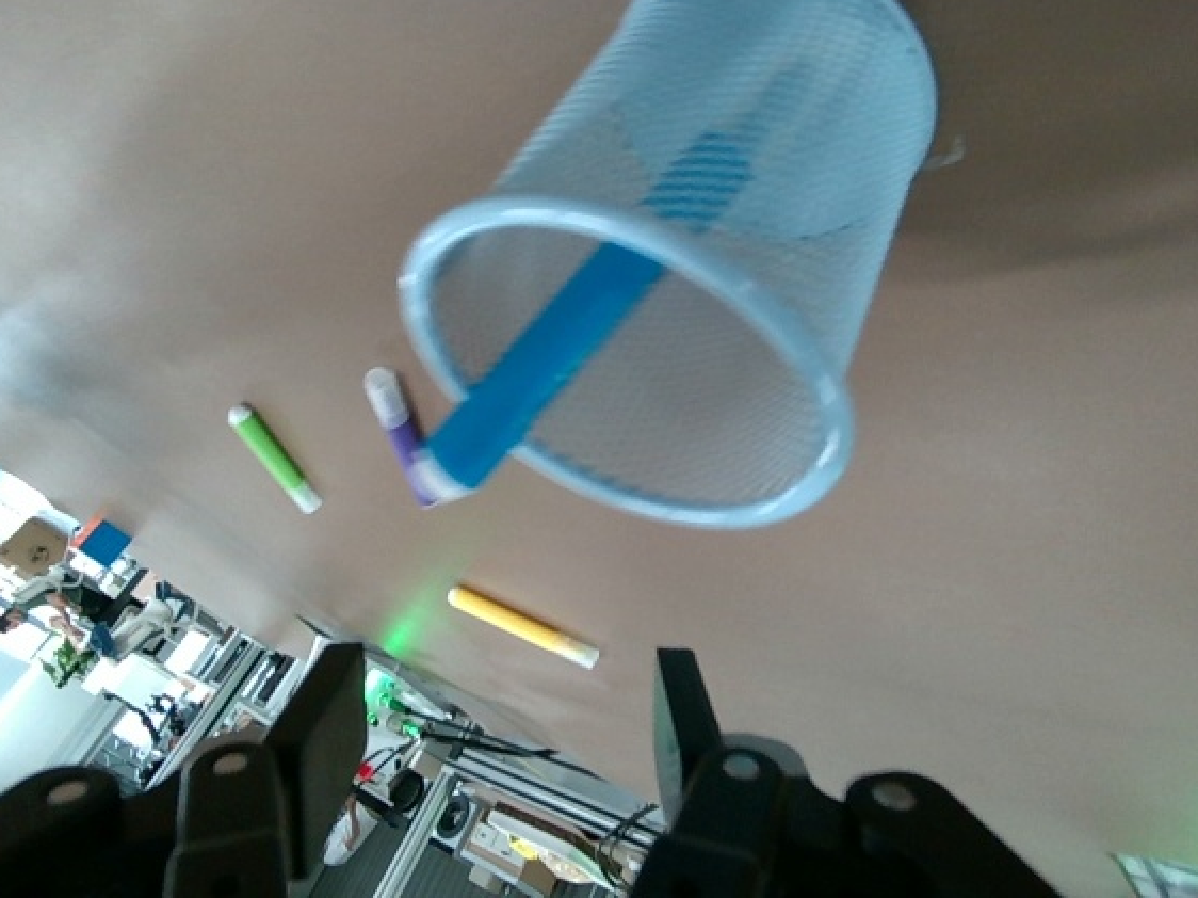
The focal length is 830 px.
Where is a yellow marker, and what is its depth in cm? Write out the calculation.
Position in the image: (467, 600)
Edge pixels: (448, 592), (595, 660)
Span in the image = √((595 − 448)² + (660 − 592)²) = 162 px
Real span ≈ 13.2 cm
Depth = focal length × real span ÷ span in the image = 830 × 13.2 ÷ 162 = 67.6 cm
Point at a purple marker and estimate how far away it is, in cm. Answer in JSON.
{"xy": [382, 385], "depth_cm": 42.3}
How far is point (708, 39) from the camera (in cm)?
16.3
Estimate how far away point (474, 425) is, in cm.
16.3
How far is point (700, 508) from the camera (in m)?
0.189
